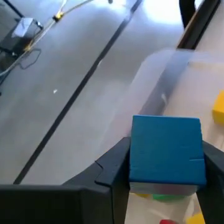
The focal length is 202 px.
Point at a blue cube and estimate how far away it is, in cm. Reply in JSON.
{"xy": [166, 149], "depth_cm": 8.0}
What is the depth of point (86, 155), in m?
1.337
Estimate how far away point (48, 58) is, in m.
2.246
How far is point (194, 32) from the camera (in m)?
0.306
